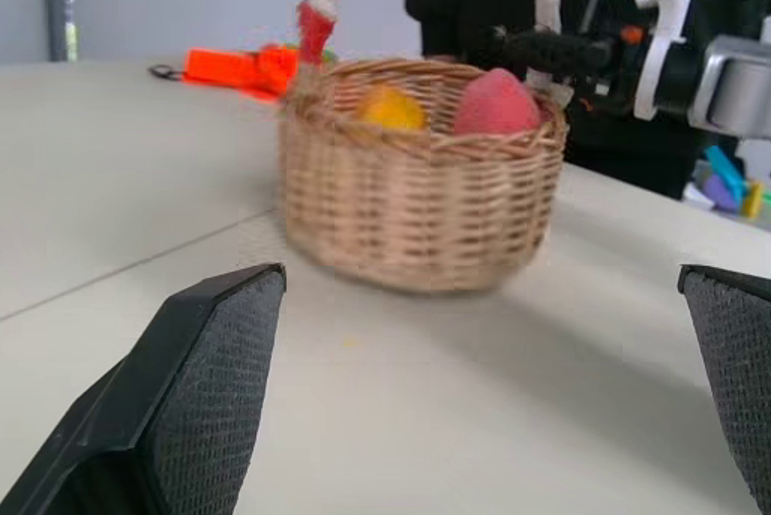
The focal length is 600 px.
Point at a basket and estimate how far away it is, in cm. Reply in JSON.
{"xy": [428, 210], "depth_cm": 34.4}
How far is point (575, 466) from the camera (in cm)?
27.5
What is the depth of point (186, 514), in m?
0.065
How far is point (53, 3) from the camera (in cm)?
88.4
